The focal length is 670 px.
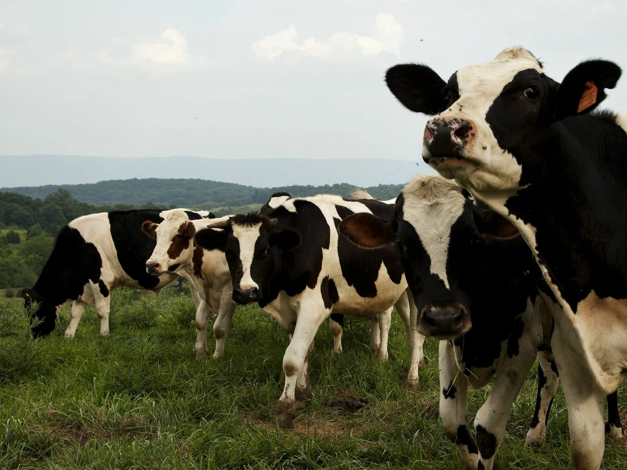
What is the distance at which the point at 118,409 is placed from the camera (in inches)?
246

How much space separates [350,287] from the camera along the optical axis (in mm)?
7520

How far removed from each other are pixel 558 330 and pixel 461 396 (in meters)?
1.17

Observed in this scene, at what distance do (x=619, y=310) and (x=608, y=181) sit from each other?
0.61m

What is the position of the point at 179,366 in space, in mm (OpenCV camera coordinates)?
(-1513, 1494, 7711)

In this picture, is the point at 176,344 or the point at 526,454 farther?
the point at 176,344

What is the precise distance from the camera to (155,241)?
12.6 meters

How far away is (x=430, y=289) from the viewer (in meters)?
3.78

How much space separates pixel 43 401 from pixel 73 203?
59875mm

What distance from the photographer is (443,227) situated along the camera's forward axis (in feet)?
12.8

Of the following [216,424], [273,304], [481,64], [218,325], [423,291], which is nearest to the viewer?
[481,64]

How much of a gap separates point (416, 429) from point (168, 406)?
2373 millimetres

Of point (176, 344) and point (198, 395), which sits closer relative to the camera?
point (198, 395)

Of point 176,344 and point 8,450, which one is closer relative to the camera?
point 8,450

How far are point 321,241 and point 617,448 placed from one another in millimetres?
3730

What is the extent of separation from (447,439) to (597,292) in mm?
2436

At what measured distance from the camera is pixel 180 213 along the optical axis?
10320 millimetres

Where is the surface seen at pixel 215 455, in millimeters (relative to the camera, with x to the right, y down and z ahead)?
(-726, 1654, 5085)

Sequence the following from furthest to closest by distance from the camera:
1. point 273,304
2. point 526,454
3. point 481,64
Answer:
point 273,304
point 526,454
point 481,64

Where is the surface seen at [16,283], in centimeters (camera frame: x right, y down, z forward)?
(-1432, 233, 3329)

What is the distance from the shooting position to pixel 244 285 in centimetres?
675

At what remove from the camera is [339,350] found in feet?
28.4

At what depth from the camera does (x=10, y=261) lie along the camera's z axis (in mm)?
35259
